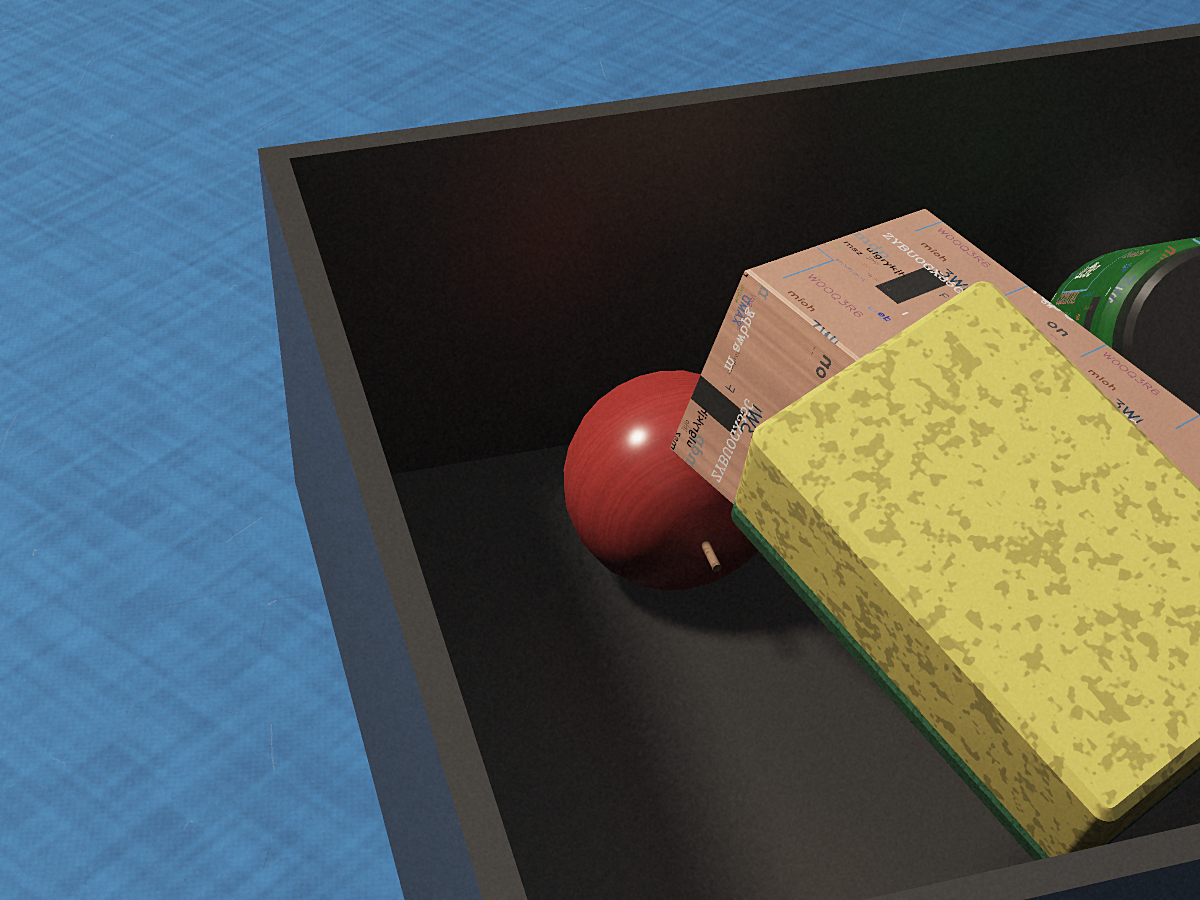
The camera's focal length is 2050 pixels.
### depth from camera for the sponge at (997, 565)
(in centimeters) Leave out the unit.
41.9

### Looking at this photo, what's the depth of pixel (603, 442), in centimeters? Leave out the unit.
57.0

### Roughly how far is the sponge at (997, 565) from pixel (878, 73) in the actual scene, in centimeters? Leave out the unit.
23.1

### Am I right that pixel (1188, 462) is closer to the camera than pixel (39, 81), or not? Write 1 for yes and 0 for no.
1

